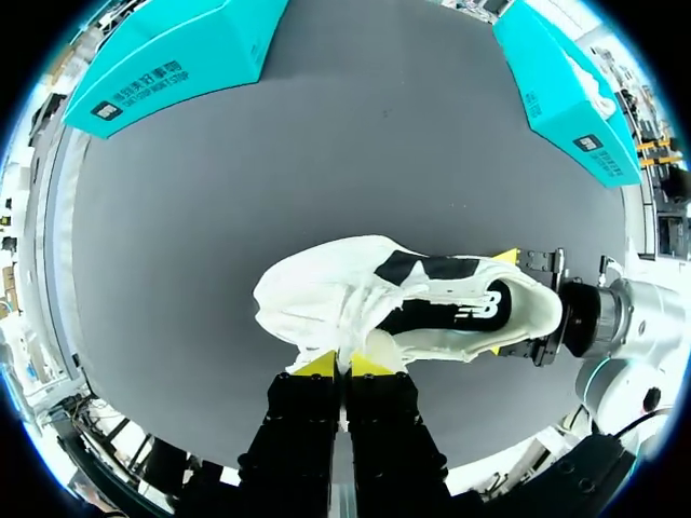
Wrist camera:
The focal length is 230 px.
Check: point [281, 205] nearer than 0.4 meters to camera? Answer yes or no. yes
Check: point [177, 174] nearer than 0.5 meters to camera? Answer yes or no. yes
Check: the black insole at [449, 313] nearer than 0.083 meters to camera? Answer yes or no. no
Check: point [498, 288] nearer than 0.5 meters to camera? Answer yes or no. yes
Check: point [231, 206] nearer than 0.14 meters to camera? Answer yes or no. no
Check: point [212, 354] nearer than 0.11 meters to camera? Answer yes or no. no
